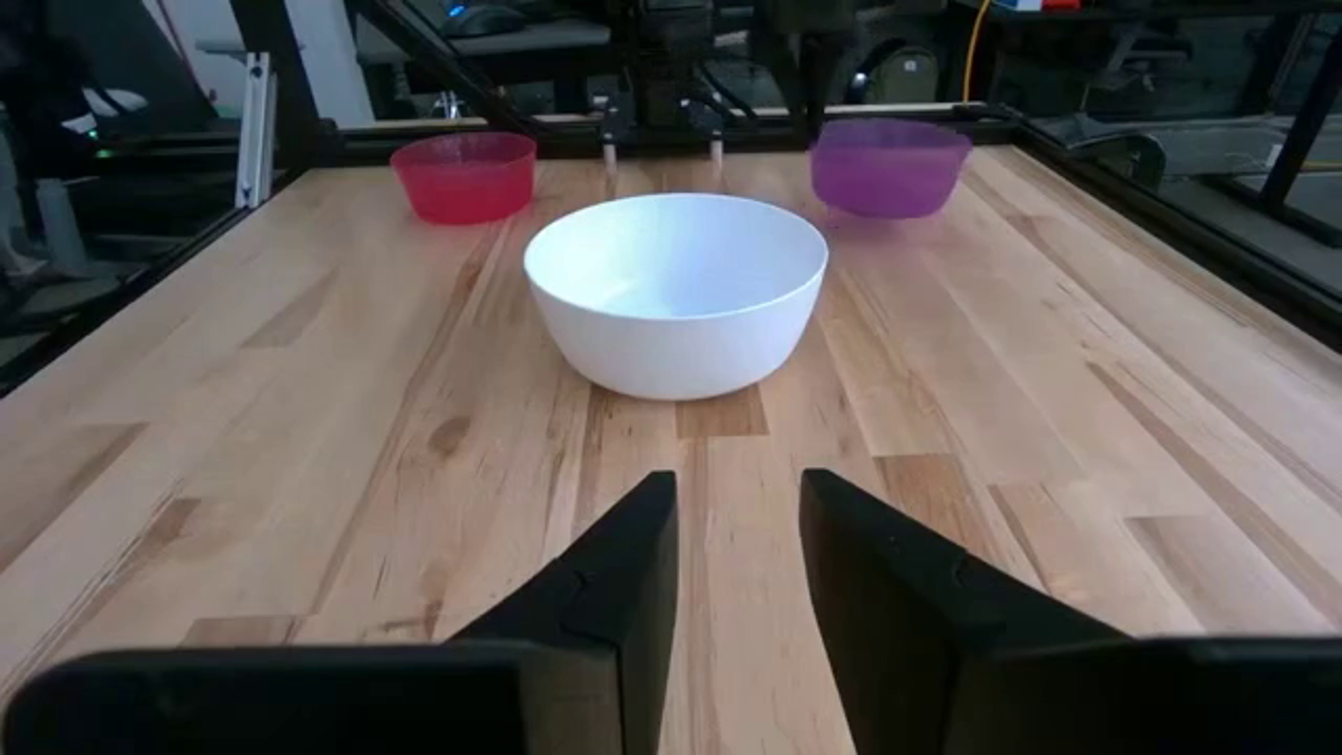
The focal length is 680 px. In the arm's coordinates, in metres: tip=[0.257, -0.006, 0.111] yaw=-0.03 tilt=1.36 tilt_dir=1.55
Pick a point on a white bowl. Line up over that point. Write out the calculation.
White bowl: at (674, 275)
Going straight down, the gripper lands: below the image
Offset right in the image ≈ -0.022 m
Offset up in the image ≈ 0.316 m
Image right, in the arm's axes = (cos(yaw), sin(yaw)) = (cos(-0.03), sin(-0.03)) = (1.000, -0.030)
Image up, in the arm's axes = (-sin(yaw), cos(yaw)) = (0.030, 1.000)
Move = offset right × image right + offset up × image up = -0.022 × (1.000, -0.030) + 0.316 × (0.030, 1.000) = (-0.013, 0.317) m
New position = tip + move = (0.257, -0.006) + (-0.013, 0.317) = (0.244, 0.311) m
Distance to move = √((-0.013)² + 0.317²) = 0.317 m
Lined up before moving (within 0.02 m)? 0.317 ≥ 0.02, so no
